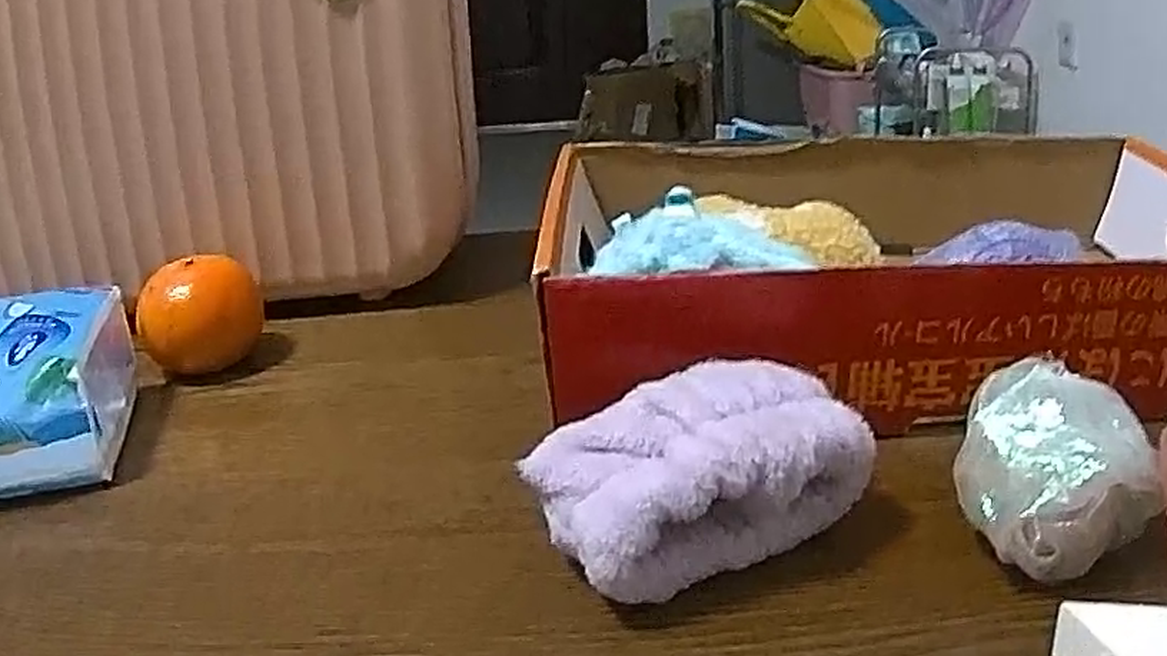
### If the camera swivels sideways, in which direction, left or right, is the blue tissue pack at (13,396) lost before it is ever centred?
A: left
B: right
B

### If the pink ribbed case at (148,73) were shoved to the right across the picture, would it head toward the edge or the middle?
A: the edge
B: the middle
B

